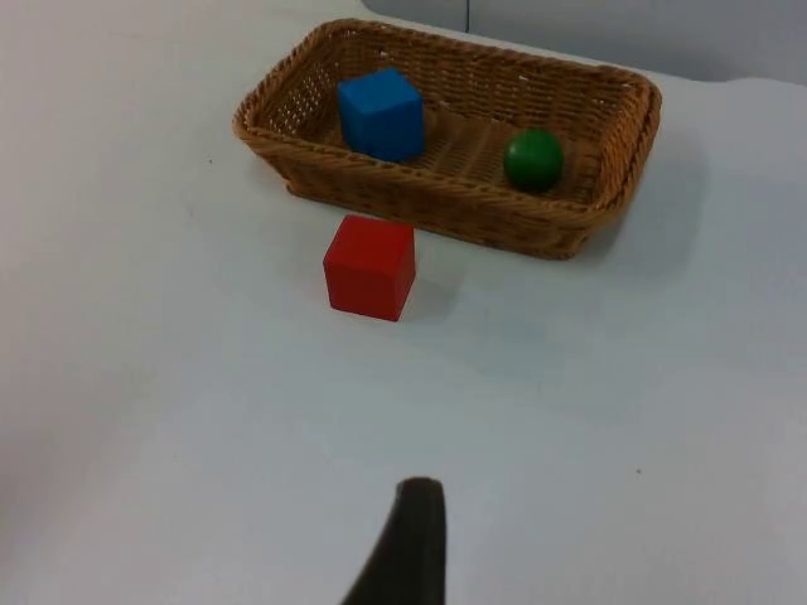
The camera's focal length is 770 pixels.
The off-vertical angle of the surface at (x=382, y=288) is 2°.
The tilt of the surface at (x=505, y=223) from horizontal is 69°.
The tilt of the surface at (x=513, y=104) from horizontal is 71°.
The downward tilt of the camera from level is 47°.
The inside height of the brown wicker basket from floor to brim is 5 centimeters.
